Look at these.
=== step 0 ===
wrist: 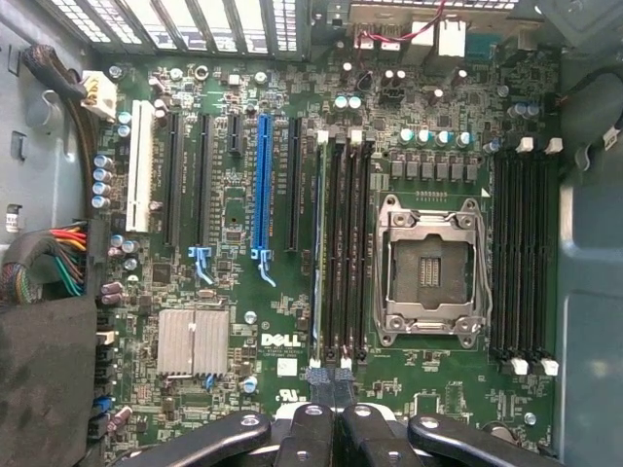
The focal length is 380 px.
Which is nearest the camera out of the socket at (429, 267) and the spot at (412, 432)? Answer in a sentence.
In this photo, of the socket at (429, 267) and the spot at (412, 432), the one closer to the camera is the spot at (412, 432).
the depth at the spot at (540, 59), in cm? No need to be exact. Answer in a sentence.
Looking through the camera, the spot at (540, 59) is about 27 cm away.
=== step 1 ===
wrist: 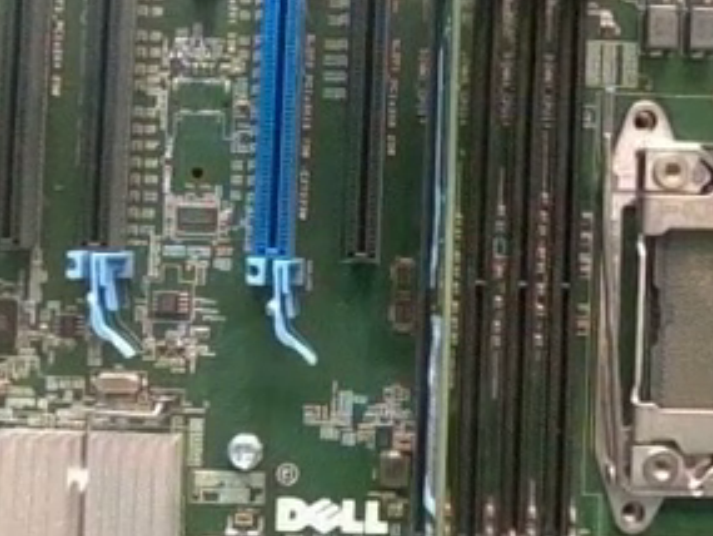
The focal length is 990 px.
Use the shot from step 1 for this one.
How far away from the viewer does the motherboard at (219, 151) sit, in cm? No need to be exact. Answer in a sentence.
The camera sees the motherboard at (219, 151) at a depth of 24 cm.
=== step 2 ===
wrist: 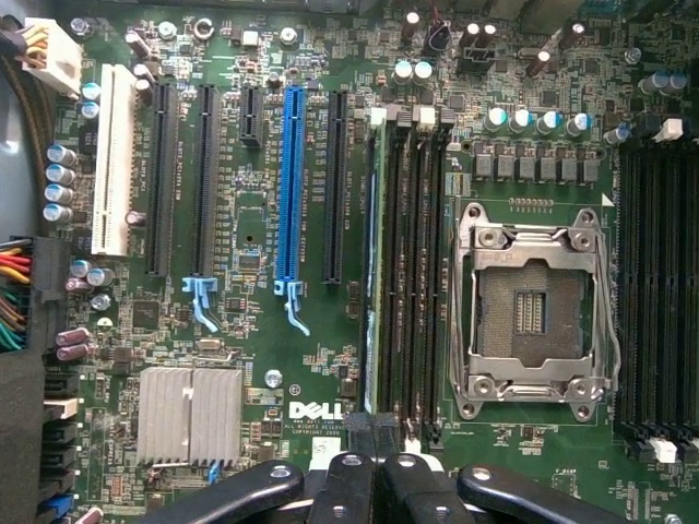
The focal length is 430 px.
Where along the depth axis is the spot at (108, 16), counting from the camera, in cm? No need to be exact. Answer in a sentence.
Relative to the camera, the spot at (108, 16) sits at a depth of 21 cm.
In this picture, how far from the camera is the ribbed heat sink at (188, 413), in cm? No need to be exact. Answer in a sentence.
The ribbed heat sink at (188, 413) lies at roughly 20 cm from the camera.
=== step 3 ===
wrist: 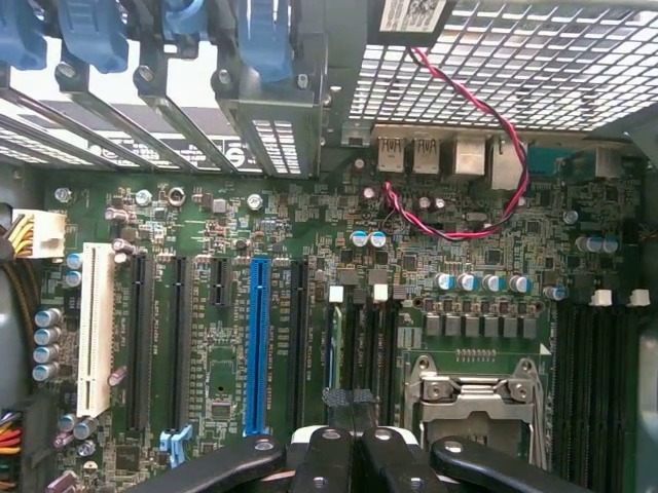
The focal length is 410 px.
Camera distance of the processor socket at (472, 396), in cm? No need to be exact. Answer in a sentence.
The depth of the processor socket at (472, 396) is 21 cm.
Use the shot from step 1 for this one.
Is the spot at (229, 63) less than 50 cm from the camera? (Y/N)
Y
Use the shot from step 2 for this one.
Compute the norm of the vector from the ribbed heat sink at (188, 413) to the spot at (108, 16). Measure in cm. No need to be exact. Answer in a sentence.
Measured point to point, the ribbed heat sink at (188, 413) and the spot at (108, 16) are 20 cm apart.
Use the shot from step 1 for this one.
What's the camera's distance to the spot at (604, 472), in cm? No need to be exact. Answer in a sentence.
The estimated depth of the spot at (604, 472) from the camera is 24 cm.
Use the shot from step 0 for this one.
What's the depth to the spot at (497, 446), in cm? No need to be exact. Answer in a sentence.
The distance between the lens and the spot at (497, 446) is 8 cm.
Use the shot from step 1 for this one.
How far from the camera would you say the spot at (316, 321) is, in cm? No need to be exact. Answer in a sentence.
Measured from the camera, the spot at (316, 321) is 24 cm away.
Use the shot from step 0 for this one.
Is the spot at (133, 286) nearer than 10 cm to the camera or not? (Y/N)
N
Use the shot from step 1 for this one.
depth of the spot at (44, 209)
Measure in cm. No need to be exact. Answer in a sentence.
Along the camera's viewing axis, the spot at (44, 209) is 24 cm out.
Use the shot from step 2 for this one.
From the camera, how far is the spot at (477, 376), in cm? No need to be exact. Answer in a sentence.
The spot at (477, 376) has a depth from the camera of 20 cm.
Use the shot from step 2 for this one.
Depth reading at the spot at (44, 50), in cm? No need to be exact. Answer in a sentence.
The spot at (44, 50) sits 18 cm from the camera.
